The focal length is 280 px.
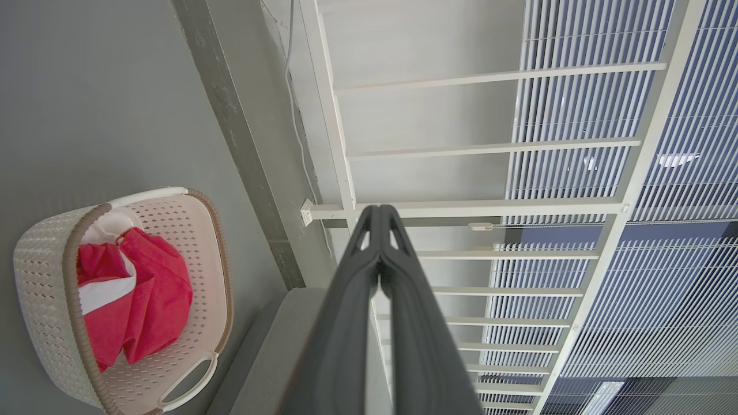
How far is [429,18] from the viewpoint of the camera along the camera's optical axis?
2.746 feet

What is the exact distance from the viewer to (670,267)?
40.45 inches

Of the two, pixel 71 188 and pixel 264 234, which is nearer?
pixel 71 188

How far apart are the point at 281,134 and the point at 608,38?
3.004 feet

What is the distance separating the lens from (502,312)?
3.869 ft

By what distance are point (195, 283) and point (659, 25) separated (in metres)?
1.192

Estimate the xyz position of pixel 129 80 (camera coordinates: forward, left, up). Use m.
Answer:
(0.470, 0.414, 0.202)

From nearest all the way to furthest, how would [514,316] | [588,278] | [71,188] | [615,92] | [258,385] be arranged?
[71,188], [258,385], [615,92], [588,278], [514,316]

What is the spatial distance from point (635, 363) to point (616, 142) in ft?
4.483

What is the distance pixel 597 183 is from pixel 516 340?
0.781 m

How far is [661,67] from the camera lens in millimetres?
615

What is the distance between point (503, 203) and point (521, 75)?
1.243 feet

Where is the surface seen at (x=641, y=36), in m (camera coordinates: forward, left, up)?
(0.672, -0.694, 0.411)

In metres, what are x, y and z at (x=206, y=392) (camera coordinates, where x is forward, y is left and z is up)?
(0.594, 0.354, -0.426)

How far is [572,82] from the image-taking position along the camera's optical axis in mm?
753

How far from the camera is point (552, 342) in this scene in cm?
121.9

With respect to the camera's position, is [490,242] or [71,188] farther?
[490,242]

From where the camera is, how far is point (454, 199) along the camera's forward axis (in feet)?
3.798

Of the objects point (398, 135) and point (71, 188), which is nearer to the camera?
point (71, 188)

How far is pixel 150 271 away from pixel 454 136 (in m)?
0.949

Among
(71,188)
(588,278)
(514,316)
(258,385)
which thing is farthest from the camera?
(514,316)

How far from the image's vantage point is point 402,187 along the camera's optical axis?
115.4cm

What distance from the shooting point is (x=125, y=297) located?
373 millimetres
